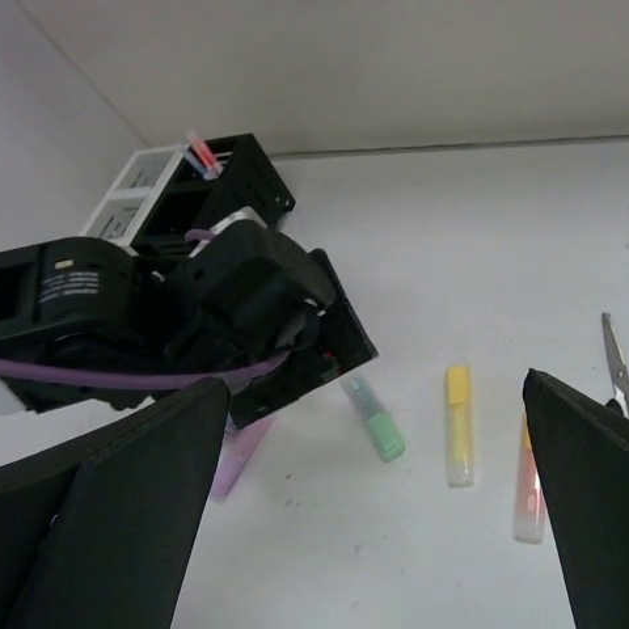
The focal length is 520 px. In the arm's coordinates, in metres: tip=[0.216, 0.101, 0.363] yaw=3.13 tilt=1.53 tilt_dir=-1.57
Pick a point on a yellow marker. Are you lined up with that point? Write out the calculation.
Yellow marker: at (459, 389)
Spot straight below the gripper: (526, 593)
Offset right in the image ≈ -0.034 m
Offset up in the image ≈ 0.181 m
Image right, in the arm's axes = (cos(yaw), sin(yaw)) = (cos(3.13), sin(3.13)) = (-1.000, 0.012)
Image up, in the arm's axes = (-sin(yaw), cos(yaw)) = (-0.012, -1.000)
Move = offset right * image right + offset up * image up = -0.034 * (-1.000, 0.012) + 0.181 * (-0.012, -1.000) = (0.032, -0.181) m
New position = tip + move = (0.216, 0.101) + (0.032, -0.181) = (0.248, -0.080) m
Distance to move = sqrt(0.032^2 + (-0.181)^2) = 0.184 m
Lined up (within 0.02 m)? 0.184 >= 0.02, so no
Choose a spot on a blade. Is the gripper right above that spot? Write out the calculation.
Blade: at (619, 372)
Spot straight below the gripper: (526, 593)
Offset right in the image ≈ 0.116 m
Offset up in the image ≈ 0.175 m
Image right, in the arm's axes = (cos(yaw), sin(yaw)) = (cos(3.13), sin(3.13)) = (-1.000, 0.012)
Image up, in the arm's axes = (-sin(yaw), cos(yaw)) = (-0.012, -1.000)
Move = offset right * image right + offset up * image up = 0.116 * (-1.000, 0.012) + 0.175 * (-0.012, -1.000) = (-0.118, -0.174) m
New position = tip + move = (0.216, 0.101) + (-0.118, -0.174) = (0.098, -0.073) m
Distance to move = sqrt((-0.118)^2 + (-0.174)^2) = 0.210 m
Lined up (within 0.02 m)? 0.210 >= 0.02, so no
